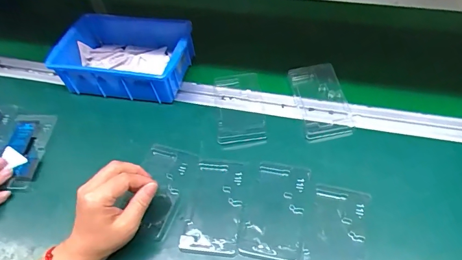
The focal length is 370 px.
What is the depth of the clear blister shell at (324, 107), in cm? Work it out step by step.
Edges: (311, 65), (332, 139)
True span ≈ 11.6 cm
Span in the image = √((332 - 311)² + (139 - 65)²) = 77 px
Depth = focal length × true span / span in the image = 370 × 11.6 / 77 = 55.7 cm
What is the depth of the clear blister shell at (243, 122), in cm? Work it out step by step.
Edges: (240, 73), (240, 147)
True span ≈ 11.2 cm
Span in the image = 147 - 73 = 74 px
Depth = focal length × true span / span in the image = 370 × 11.2 / 74 = 56.0 cm
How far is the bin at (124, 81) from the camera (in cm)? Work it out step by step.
Edges: (50, 52), (191, 63)
True span ≈ 23.6 cm
Span in the image = √((191 - 50)² + (63 - 52)²) = 141 px
Depth = focal length × true span / span in the image = 370 × 23.6 / 141 = 61.9 cm
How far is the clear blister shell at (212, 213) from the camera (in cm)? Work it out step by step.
Edges: (217, 160), (207, 254)
True span ≈ 12.4 cm
Span in the image = √((217 - 207)² + (254 - 160)²) = 95 px
Depth = focal length × true span / span in the image = 370 × 12.4 / 95 = 48.3 cm
